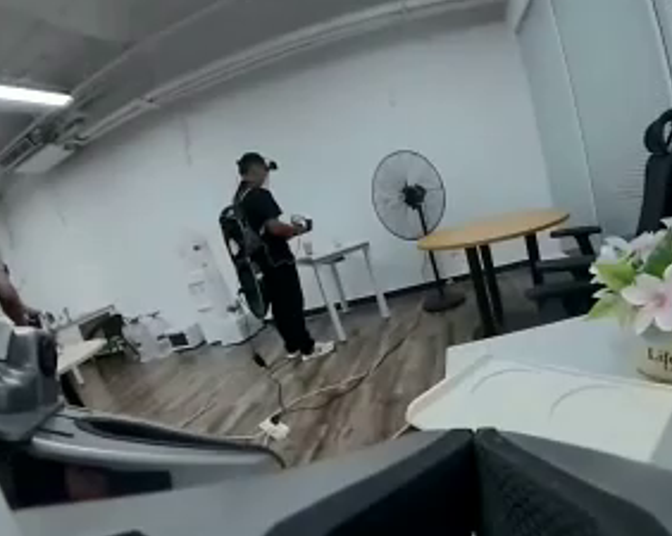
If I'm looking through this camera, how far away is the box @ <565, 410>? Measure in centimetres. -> 26.2 centimetres
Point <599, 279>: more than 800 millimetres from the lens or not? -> nope
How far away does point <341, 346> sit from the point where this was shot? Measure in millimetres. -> 2995 millimetres
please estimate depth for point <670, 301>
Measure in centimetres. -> 23.6 centimetres
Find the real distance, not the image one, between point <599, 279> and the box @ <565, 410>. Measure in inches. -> 7.5 inches
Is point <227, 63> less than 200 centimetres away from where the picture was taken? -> nope
